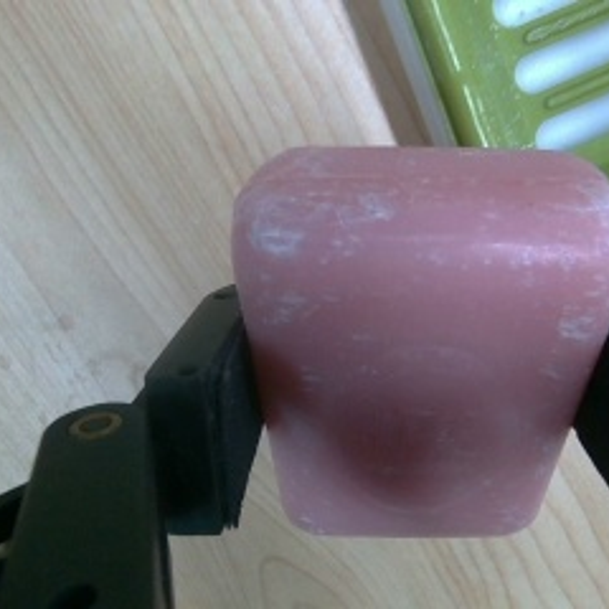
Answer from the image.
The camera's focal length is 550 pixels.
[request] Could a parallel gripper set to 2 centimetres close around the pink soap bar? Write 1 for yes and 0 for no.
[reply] 0
